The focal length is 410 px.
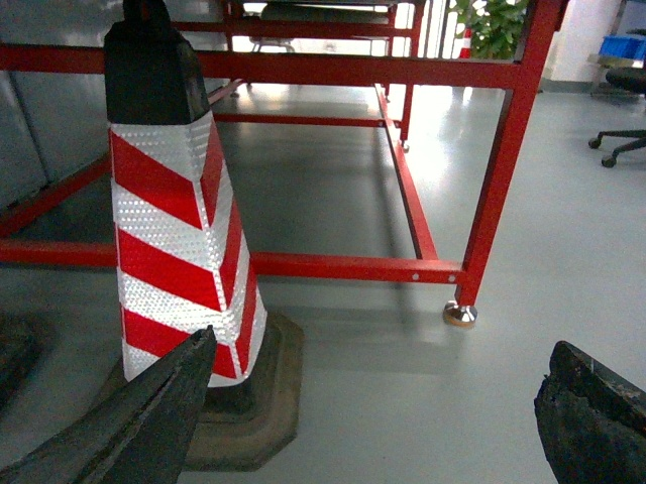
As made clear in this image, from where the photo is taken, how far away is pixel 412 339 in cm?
90.9

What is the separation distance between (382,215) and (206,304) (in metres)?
0.927

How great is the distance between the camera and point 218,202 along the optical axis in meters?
0.584

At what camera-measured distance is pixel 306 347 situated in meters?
0.882

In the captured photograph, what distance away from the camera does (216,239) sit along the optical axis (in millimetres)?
572

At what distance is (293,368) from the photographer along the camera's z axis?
79.3 cm

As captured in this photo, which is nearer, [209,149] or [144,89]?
[144,89]

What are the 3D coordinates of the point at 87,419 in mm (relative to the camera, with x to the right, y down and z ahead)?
(-42, 29, 69)

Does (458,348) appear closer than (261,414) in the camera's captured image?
No

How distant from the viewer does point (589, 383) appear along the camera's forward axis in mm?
82

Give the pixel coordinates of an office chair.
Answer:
(622,135)

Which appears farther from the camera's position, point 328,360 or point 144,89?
point 328,360

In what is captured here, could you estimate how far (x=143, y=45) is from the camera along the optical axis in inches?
18.07

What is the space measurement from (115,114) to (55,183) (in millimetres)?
1147

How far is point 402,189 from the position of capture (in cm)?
129.9

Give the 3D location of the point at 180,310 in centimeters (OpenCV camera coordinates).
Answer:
(-22.1, 8.6, 59.5)

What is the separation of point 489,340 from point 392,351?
0.746 feet

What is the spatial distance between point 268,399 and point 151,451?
2.284ft
